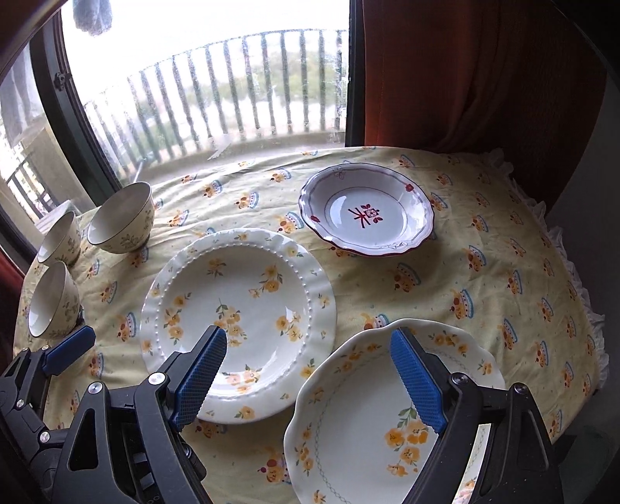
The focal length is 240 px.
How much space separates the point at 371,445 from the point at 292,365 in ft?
0.349

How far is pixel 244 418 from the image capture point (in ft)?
0.529

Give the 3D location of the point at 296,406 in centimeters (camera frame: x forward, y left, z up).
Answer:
(16.4, 0.9, -11.0)

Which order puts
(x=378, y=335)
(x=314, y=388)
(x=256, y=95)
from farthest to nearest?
1. (x=256, y=95)
2. (x=378, y=335)
3. (x=314, y=388)

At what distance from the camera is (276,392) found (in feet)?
0.574

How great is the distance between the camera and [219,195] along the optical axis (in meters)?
0.364

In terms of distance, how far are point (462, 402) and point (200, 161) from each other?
0.716m

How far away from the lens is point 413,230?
0.277 m

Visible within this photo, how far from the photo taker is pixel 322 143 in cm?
58.8

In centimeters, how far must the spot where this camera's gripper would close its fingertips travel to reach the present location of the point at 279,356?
9.6

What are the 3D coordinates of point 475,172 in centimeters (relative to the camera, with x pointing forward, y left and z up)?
(38.3, -35.3, 19.6)

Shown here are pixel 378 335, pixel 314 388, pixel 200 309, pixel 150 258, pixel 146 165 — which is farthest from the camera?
pixel 146 165

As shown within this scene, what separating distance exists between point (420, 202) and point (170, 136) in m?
0.622

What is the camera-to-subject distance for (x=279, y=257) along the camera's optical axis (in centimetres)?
24.9

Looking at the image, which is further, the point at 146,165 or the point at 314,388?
the point at 146,165

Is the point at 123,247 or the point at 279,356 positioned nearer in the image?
the point at 279,356

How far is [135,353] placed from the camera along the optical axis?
219mm

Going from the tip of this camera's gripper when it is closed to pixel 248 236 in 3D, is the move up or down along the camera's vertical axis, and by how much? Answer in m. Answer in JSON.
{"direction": "up", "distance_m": 0.070}

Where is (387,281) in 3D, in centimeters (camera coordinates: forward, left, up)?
(26.2, -9.1, -1.7)

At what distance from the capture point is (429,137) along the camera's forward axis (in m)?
0.395

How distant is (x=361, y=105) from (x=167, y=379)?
635 mm

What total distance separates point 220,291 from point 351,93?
543 mm

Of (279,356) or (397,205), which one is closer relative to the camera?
(279,356)

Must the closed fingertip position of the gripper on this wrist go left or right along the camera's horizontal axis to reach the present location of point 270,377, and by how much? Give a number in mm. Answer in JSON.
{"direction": "left", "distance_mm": 34}

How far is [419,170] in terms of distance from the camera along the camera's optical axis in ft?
1.272

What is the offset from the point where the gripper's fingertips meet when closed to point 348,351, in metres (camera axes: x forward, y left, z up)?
(0.061, -0.033, -0.035)

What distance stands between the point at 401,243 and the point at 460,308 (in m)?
0.108
